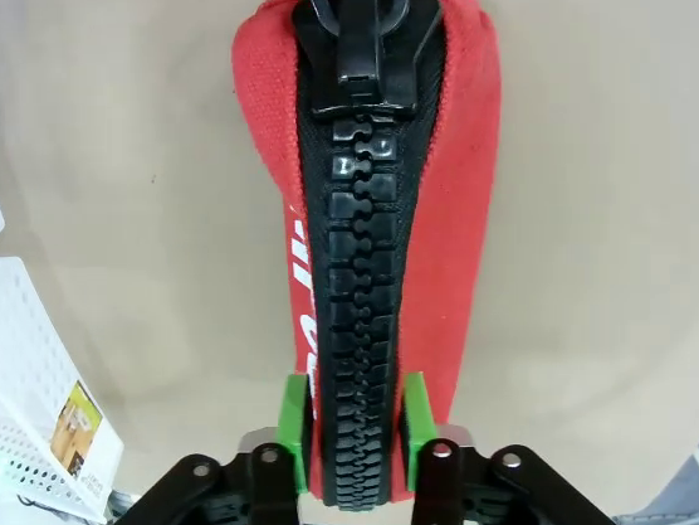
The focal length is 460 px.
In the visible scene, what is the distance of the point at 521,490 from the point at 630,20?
0.556ft

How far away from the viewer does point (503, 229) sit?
194 mm

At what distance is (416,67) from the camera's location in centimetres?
8.9

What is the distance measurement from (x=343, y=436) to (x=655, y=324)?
0.197 metres

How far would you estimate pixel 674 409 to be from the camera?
25.0 cm

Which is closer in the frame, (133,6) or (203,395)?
(133,6)

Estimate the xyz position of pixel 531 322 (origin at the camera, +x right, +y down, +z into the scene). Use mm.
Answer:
(93, 31, 221)

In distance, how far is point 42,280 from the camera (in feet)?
0.798

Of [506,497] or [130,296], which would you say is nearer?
[506,497]

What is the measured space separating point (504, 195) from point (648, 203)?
71 millimetres

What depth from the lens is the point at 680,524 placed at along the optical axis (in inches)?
86.66

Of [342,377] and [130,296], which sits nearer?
[342,377]

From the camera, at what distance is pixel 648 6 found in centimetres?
13.2

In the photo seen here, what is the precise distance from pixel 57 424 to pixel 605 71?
1.187ft

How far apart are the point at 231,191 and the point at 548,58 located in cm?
14.5

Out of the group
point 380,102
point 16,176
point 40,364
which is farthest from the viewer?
point 40,364

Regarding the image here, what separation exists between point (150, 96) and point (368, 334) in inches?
5.82

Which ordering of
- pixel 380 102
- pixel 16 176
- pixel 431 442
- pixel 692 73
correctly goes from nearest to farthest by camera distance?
pixel 380 102
pixel 431 442
pixel 692 73
pixel 16 176

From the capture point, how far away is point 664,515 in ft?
6.865

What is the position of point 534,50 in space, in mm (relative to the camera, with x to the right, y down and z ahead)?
(70, -81, 152)

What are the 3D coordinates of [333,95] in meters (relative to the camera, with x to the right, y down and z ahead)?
(-0.003, -0.031, 0.082)

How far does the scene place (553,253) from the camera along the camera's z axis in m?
0.198

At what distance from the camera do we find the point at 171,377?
10.80 inches
